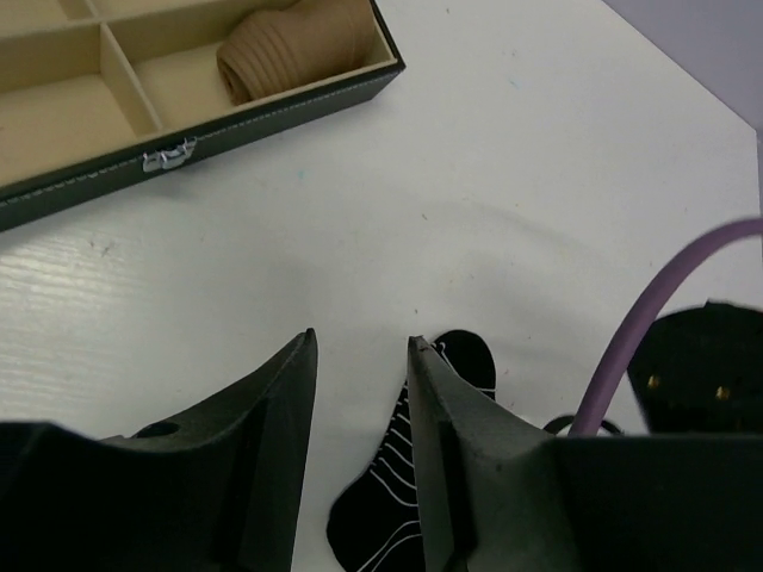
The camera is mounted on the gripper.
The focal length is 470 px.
So if the arm pushes the gripper 0.091 m forward, do the fingertips end up past the box located at 115,100 or not? (Y/N)
Answer: N
Is the claw hovering to the left of the tan-brown sock? (Y/N)
Answer: N
in this photo, which way does the tan-brown sock have to slide to end up at the box located at 115,100: right or left?
Answer: left
